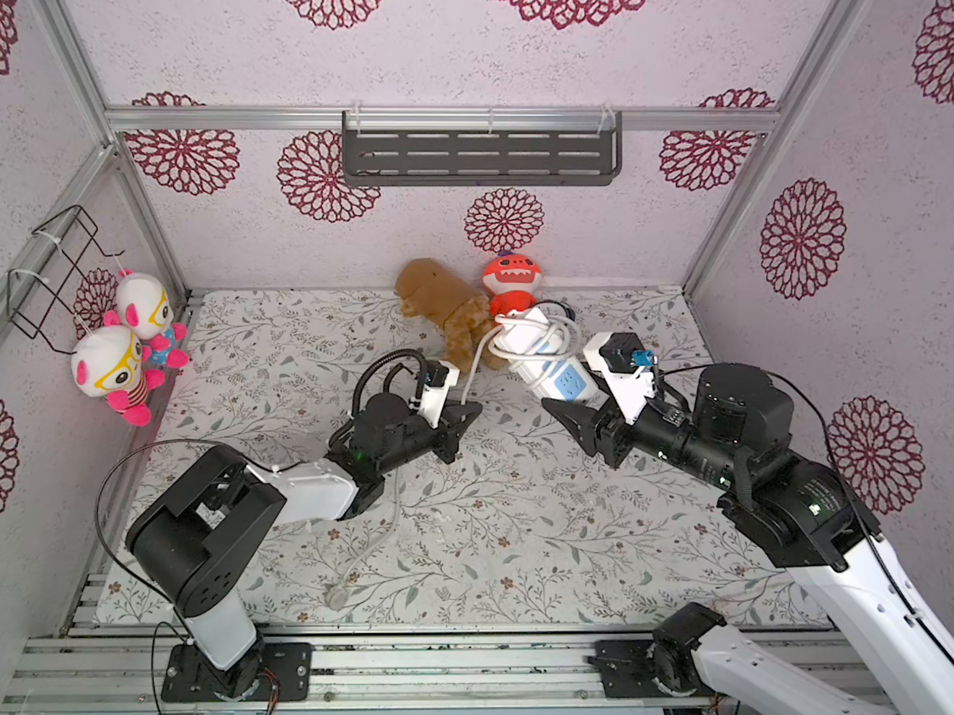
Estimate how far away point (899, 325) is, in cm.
75.2
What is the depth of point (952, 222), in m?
0.672
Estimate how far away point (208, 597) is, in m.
0.472
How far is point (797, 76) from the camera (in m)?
0.894
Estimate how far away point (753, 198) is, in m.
1.060
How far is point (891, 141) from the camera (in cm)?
76.4
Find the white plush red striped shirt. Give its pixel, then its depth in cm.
(108, 362), 86.0 cm
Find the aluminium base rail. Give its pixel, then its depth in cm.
(545, 676), 76.7 cm
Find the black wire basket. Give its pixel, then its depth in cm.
(67, 241), 82.0 cm
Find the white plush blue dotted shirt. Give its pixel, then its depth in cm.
(145, 310), 96.0 cm
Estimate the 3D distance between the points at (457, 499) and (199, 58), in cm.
85.6
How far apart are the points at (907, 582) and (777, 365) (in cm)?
66.0
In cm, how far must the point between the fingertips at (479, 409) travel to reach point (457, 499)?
18.4
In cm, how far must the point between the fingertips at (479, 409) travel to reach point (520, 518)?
21.3
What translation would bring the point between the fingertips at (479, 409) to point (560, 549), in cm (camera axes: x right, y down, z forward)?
13.5, 23.2, 2.5
